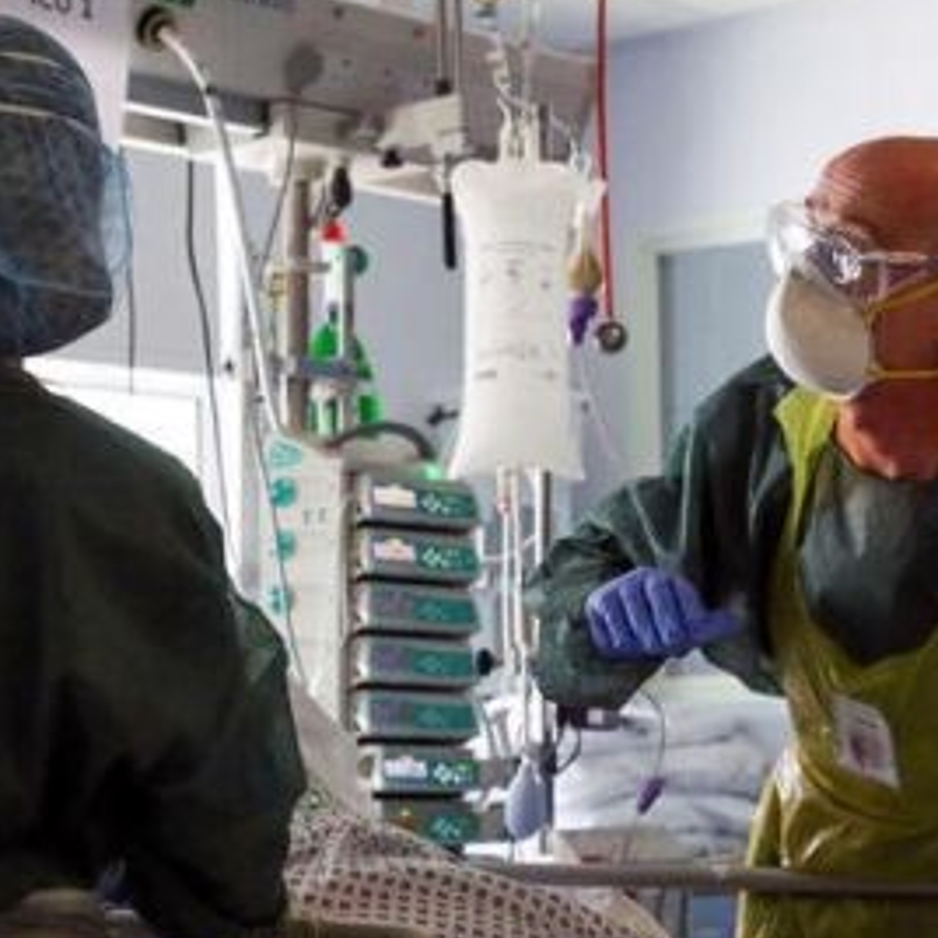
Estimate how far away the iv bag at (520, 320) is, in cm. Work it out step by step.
Opposite edges: (522, 160), (518, 471)
Actual size ≈ 38.2 cm
Apparent size = √((522 − 518)² + (471 − 160)²) = 311 px
Focal length ≈ 2730 px
Depth = focal length × actual size ÷ apparent size = 2730 × 38.2 ÷ 311 = 335.3 cm
